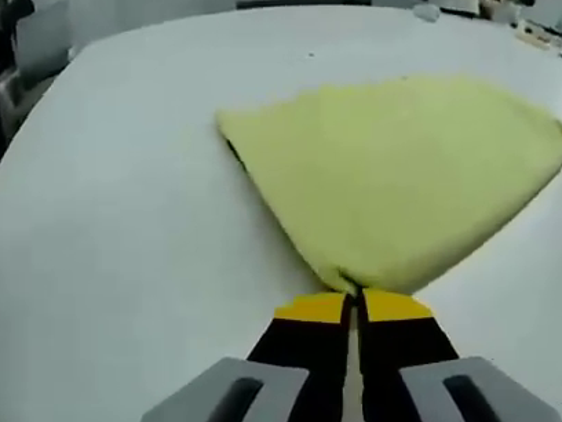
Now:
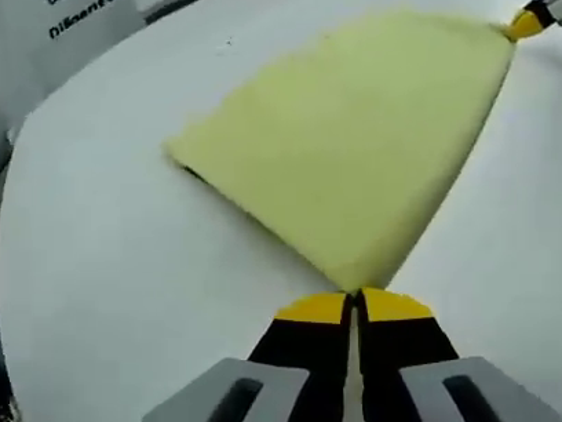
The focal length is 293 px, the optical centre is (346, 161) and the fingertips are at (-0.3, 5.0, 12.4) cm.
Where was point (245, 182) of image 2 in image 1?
[279, 180]
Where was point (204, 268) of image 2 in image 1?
[210, 243]
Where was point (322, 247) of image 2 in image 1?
[331, 261]
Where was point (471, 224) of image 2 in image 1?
[481, 294]
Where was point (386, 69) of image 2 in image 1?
[449, 129]
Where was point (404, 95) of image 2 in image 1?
[458, 159]
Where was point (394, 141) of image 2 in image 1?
[436, 196]
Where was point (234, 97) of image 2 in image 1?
[299, 102]
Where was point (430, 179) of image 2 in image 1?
[454, 238]
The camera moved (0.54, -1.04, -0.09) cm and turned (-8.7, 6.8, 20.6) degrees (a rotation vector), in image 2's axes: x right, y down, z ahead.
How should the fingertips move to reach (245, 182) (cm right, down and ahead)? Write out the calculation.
Same point in image 1: (279, 180)
Lens distortion: small
Corrected for the turn = (279, 180) rotated by (8.7, -6.8, -20.6) degrees = (246, 166)
Shift in y = 166 - 182 = -16 px
Pixels from centre = 166 - 161 = 5 px
Depth = (focal length * move down - pixels from centre * move ahead) / shift = (293 * (-1.04) - 5 * (-0.09)) / (-16) = (-304.72 - (-0.45)) / (-16) = -304.27 / (-16) = 19.0 cm
Right of the camera ≈ -6.9 cm
Down from the camera ≈ 1.5 cm
From the fingertips = (right, down, depth) - fingertips = (-6.9, 1.5, 19.0) - (-0.3, 5.0, 12.4) = (-6.6, -3.5, 6.6) cm
Would the fingertips close on that exact spot? no
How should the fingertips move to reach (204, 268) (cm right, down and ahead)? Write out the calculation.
Same point in image 1: (210, 243)
Lens distortion: too large to triangulate
Estimated depth ≈ 15.2 cm
Right of the camera ≈ -8.5 cm
Down from the camera ≈ 6.4 cm
From the fingertips = (right, down, depth) - fingertips = (-8.5, 6.4, 15.2) - (-0.3, 5.0, 12.4) = (-8.2, 1.4, 2.8) cm
Would the fingertips close on that exact spot? no
